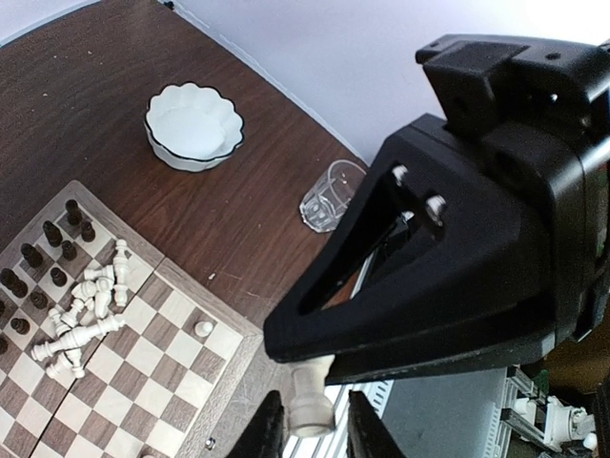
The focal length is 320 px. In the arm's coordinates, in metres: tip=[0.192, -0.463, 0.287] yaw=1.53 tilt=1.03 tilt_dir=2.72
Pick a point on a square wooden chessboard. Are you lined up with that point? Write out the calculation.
Square wooden chessboard: pixel (155, 390)
Going straight down, the gripper lands at: (317, 405)
Offset right in the image ≈ -0.032 m
Offset up in the image ≈ -0.004 m
Image right, in the arm's axes = (cos(yaw), sin(yaw)) = (cos(1.53), sin(1.53)) = (0.041, 0.999)
Image up, in the arm's axes = (-sin(yaw), cos(yaw)) = (-0.999, 0.041)
Move = offset right × image right + offset up × image up = -0.032 × (0.041, 0.999) + (-0.004) × (-0.999, 0.041) = (0.003, -0.032) m
New position = tip + move = (0.192, -0.463) + (0.003, -0.032) = (0.195, -0.495) m
Distance to move = √(0.003² + (-0.032)²) = 0.032 m
Lined up (within 0.02 m)? 0.032 ≥ 0.02, so no
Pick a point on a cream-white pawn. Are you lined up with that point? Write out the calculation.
Cream-white pawn: pixel (79, 336)
Going straight down, the gripper lands at: (317, 405)
Offset right in the image ≈ -0.113 m
Offset up in the image ≈ 0.031 m
Image right, in the arm's axes = (cos(yaw), sin(yaw)) = (cos(1.53), sin(1.53)) = (0.041, 0.999)
Image up, in the arm's axes = (-sin(yaw), cos(yaw)) = (-0.999, 0.041)
Move = offset right × image right + offset up × image up = -0.113 × (0.041, 0.999) + 0.031 × (-0.999, 0.041) = (-0.036, -0.112) m
New position = tip + move = (0.192, -0.463) + (-0.036, -0.112) = (0.156, -0.575) m
Distance to move = √((-0.036)² + (-0.112)²) = 0.118 m
Lined up (within 0.02 m)? 0.118 ≥ 0.02, so no
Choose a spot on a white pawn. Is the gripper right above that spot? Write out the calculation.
White pawn: pixel (204, 328)
Going straight down, the gripper lands at: (317, 405)
Offset right in the image ≈ 0.010 m, after correcting for the viewing angle (in raw pixels, the point is left of the landing spot)
Offset up in the image ≈ 0.067 m
Image right, in the arm's axes = (cos(yaw), sin(yaw)) = (cos(1.53), sin(1.53)) = (0.041, 0.999)
Image up, in the arm's axes = (-sin(yaw), cos(yaw)) = (-0.999, 0.041)
Move = offset right × image right + offset up × image up = 0.010 × (0.041, 0.999) + 0.067 × (-0.999, 0.041) = (-0.067, 0.013) m
New position = tip + move = (0.192, -0.463) + (-0.067, 0.013) = (0.125, -0.450) m
Distance to move = √((-0.067)² + 0.013²) = 0.068 m
Lined up (within 0.02 m)? 0.068 ≥ 0.02, so no
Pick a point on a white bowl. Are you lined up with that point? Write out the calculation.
White bowl: pixel (193, 124)
Going straight down, the gripper lands at: (317, 405)
Offset right in the image ≈ -0.056 m
Offset up in the image ≈ 0.345 m
Image right, in the arm's axes = (cos(yaw), sin(yaw)) = (cos(1.53), sin(1.53)) = (0.041, 0.999)
Image up, in the arm's axes = (-sin(yaw), cos(yaw)) = (-0.999, 0.041)
Move = offset right × image right + offset up × image up = -0.056 × (0.041, 0.999) + 0.345 × (-0.999, 0.041) = (-0.347, -0.042) m
New position = tip + move = (0.192, -0.463) + (-0.347, -0.042) = (-0.155, -0.505) m
Distance to move = √((-0.347)² + (-0.042)²) = 0.350 m
Lined up (within 0.02 m)? 0.350 ≥ 0.02, so no
